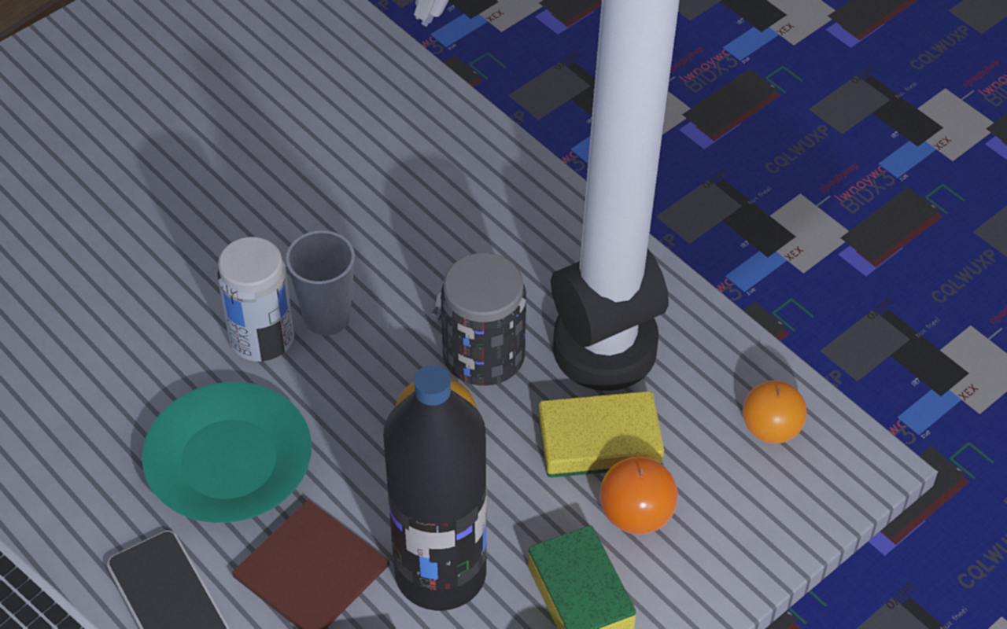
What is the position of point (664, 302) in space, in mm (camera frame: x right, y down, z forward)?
(158, -12, 1926)

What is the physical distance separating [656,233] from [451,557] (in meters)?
1.50

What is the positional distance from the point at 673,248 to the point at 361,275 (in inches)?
46.10

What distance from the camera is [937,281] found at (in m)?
3.12

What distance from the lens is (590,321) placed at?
6.210ft

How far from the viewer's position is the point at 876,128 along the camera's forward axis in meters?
3.33

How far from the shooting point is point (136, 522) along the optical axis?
1890 millimetres

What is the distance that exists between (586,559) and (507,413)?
8.15 inches

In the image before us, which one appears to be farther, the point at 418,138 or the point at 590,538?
the point at 418,138

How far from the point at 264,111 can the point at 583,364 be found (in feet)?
1.70

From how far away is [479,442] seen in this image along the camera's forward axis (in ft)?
5.45

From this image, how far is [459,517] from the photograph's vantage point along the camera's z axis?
5.610 feet

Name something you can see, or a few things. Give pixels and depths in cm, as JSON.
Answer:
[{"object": "sponge", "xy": [580, 583], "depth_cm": 181.0}]

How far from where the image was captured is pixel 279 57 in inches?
89.52

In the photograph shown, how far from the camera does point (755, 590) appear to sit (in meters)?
1.85

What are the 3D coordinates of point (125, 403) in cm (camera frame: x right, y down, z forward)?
(-38.2, 9.0, 197.4)

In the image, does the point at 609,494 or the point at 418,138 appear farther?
the point at 418,138

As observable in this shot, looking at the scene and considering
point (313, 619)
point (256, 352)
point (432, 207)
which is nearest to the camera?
point (313, 619)
